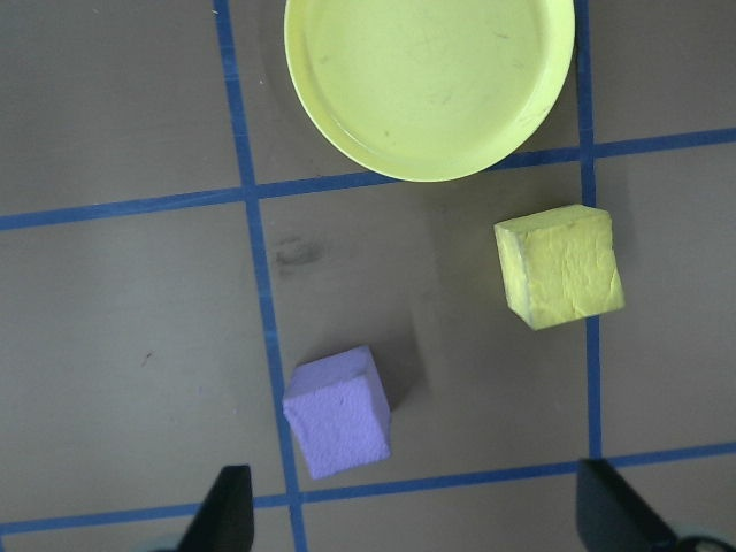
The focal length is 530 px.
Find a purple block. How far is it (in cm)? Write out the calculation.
Pixel: (336, 412)
Edges: (321, 359), (354, 467)
Apparent span = sqrt((354 - 321)^2 + (467 - 359)^2) = 113 px
Real span: about 7.8 cm
Distance from the camera = focal length * real span / apparent span = 530 * 7.8 / 113 = 36.6 cm
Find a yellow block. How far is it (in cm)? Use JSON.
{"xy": [559, 265], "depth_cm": 32.3}
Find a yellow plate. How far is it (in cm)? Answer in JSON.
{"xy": [430, 68], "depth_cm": 35.5}
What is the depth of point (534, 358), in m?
0.398
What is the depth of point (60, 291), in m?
0.384
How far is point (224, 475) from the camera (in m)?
0.137
